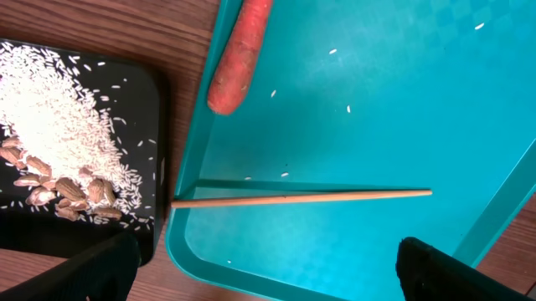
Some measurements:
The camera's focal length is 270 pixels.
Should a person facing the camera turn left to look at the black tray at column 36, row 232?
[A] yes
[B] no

[B]

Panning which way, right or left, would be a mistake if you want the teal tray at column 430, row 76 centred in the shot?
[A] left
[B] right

[A]

